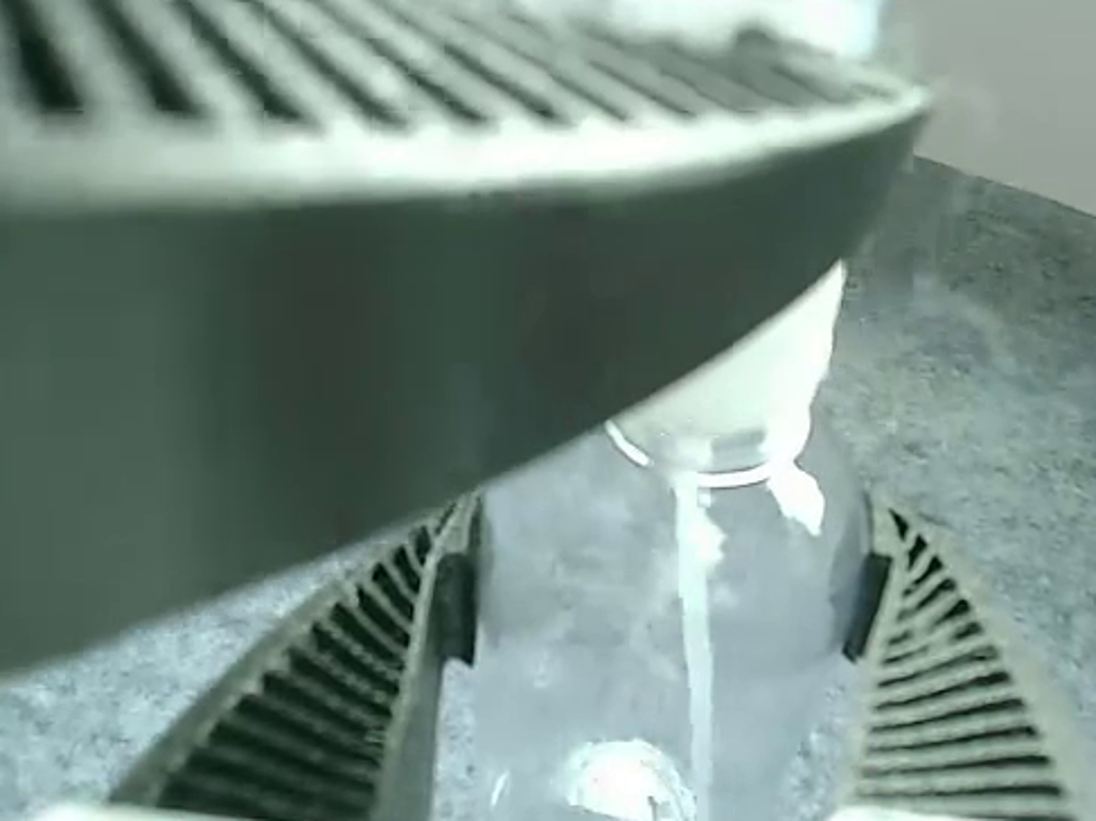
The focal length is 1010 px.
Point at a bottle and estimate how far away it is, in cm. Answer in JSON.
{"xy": [670, 569], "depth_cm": 10.1}
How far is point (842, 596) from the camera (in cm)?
10.7
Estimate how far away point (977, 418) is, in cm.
31.8
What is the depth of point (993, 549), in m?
0.275
